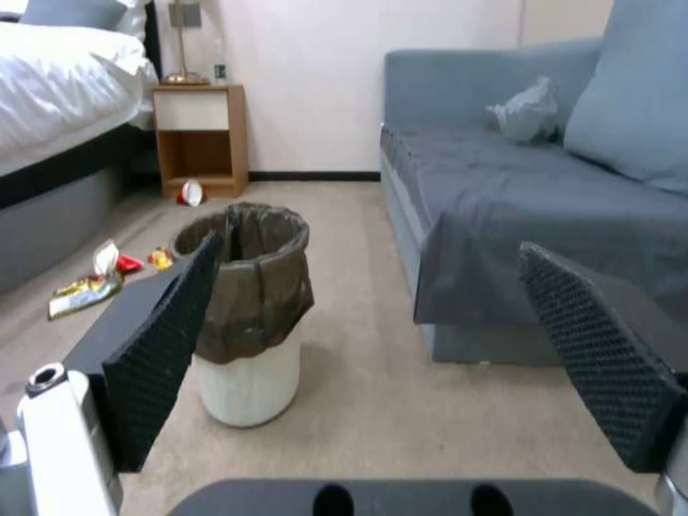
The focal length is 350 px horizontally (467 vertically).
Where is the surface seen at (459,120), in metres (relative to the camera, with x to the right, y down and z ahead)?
(0.576, -0.514, 1.752)

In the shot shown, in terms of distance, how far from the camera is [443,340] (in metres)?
0.767

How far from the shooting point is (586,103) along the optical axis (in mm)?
1046

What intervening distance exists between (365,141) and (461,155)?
1.018 metres

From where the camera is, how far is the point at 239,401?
0.607 m

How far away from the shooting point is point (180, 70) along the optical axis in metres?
1.686

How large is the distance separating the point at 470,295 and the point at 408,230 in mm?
326

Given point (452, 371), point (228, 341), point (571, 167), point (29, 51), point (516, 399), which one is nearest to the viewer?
point (228, 341)

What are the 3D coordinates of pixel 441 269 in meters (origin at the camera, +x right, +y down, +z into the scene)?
(0.183, 0.018, 0.662)

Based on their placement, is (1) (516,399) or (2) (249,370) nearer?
(2) (249,370)

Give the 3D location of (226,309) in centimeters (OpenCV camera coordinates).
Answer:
(-18.6, 6.2, 54.3)

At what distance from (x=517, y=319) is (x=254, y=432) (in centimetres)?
53.1

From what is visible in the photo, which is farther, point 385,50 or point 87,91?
point 385,50

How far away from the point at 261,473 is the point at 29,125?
105.4 centimetres

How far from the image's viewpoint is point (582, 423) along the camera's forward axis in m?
0.634

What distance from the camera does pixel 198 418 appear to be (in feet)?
2.125

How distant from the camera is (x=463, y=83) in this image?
171.3cm

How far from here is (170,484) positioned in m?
0.545

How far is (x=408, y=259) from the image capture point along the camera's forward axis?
1023 millimetres

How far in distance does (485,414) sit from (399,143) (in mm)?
719

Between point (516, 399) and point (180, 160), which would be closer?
point (516, 399)

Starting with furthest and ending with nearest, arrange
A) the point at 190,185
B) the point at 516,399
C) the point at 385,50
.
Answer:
the point at 385,50, the point at 190,185, the point at 516,399

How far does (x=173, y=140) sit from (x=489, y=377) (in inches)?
66.83
